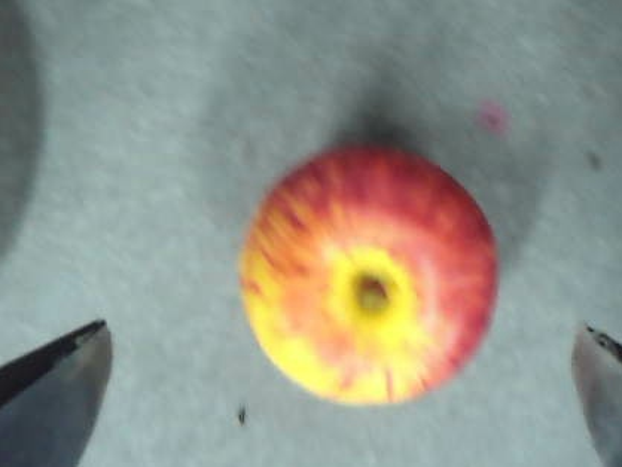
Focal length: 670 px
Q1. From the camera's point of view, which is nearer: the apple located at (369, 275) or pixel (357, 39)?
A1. The apple located at (369, 275).

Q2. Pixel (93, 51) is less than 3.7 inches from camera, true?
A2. Nope.

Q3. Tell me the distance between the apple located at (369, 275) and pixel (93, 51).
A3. Around 5.2 inches.

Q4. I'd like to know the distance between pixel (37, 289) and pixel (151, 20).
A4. Around 4.0 inches.

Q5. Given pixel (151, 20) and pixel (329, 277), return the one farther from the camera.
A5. Pixel (151, 20).

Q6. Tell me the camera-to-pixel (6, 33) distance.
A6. Around 9.3 inches.

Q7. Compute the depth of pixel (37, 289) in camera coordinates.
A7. Around 9.5 inches.

